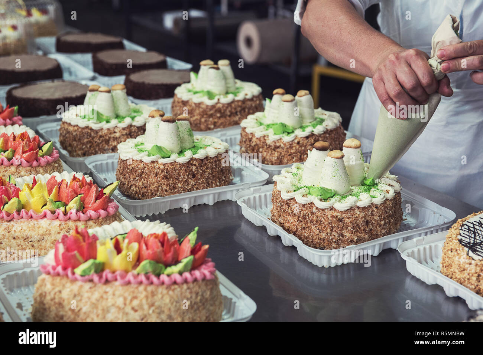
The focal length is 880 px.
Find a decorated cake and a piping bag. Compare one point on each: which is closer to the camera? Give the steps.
Decorated cake: pixel (127, 277), depth: about 111.3 cm
Piping bag: pixel (416, 118), depth: about 130.4 cm
Depths: 111.3 < 130.4
Answer: decorated cake
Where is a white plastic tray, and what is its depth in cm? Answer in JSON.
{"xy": [410, 226], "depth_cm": 144.7}
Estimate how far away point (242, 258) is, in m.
1.340
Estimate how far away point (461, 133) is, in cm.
173.5
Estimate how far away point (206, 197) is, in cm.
154.3
